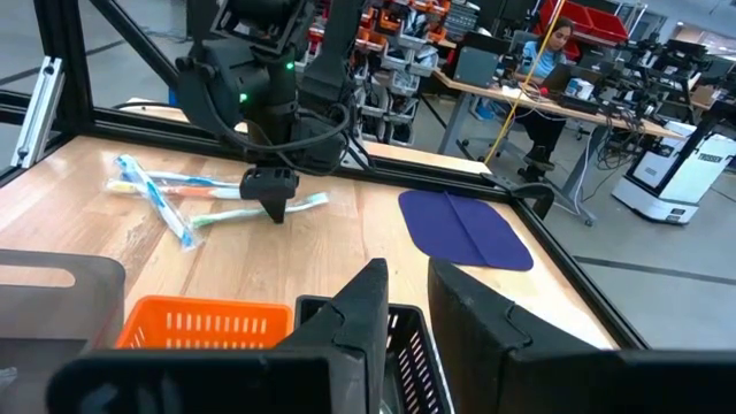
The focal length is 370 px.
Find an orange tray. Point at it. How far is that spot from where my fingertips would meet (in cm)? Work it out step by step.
Where the fingertips would meet: pixel (405, 271), depth ≈ 10.9 cm
Orange tray: pixel (173, 322), depth ≈ 27.8 cm
Forward = object depth − fingertip depth = 27.8 − 10.9 = 16.9 cm
Right of the fingertips ≈ -15.9 cm
Down from the fingertips ≈ 6.8 cm
Distance = √(forward² + right² + down²) = √(16.9² + (-15.9)² + 6.8²) = 24.2 cm
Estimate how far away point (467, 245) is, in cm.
54.0
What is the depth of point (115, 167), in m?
0.498
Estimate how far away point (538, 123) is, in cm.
288.2
